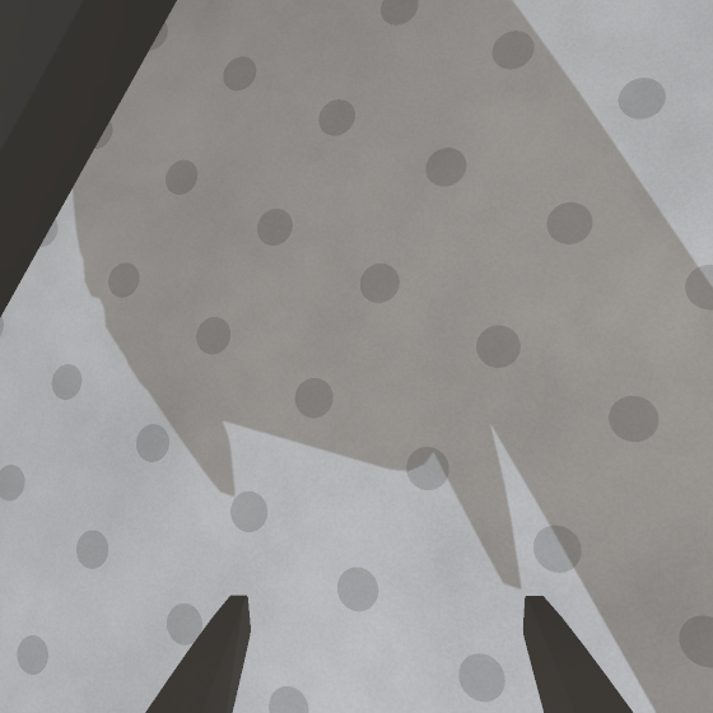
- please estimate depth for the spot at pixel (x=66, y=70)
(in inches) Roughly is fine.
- Somewhere near 16 inches.
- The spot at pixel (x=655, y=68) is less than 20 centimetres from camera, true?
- Yes
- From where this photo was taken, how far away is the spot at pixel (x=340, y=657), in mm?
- The depth is 165 millimetres.
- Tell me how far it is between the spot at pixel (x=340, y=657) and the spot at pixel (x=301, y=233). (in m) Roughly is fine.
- My estimate is 0.12 metres.
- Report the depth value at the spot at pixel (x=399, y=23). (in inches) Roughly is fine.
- It's roughly 7 inches from the lens.
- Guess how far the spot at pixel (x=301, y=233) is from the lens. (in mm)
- The camera is 183 millimetres from the spot at pixel (x=301, y=233).
